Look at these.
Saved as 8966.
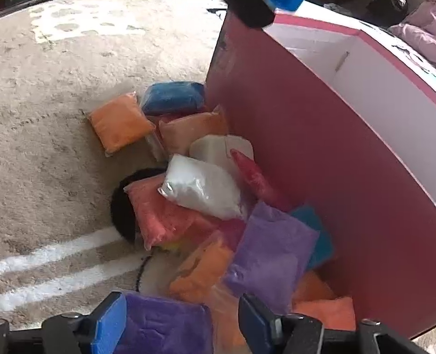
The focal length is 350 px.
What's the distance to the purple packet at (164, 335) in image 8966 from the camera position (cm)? Somewhere near 16.4 centimetres.
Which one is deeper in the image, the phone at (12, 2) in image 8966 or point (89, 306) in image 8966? The phone at (12, 2) in image 8966 is the more distant one.
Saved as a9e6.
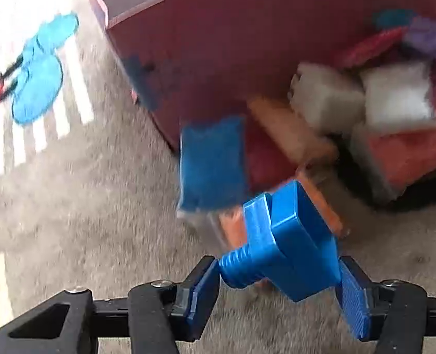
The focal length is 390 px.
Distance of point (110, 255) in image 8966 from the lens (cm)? About 20.4 centimetres from the camera.
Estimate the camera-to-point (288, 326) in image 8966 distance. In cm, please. Maybe 9.8 centimetres.
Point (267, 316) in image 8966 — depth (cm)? Estimated at 10.4 centimetres.
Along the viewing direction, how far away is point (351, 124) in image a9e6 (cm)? That's 21.4 centimetres.
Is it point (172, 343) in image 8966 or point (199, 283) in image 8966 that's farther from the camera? I think point (199, 283) in image 8966.
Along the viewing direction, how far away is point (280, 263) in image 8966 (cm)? The depth is 18.4 centimetres.
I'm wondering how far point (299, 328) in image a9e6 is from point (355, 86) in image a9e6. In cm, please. approx 13.8 centimetres
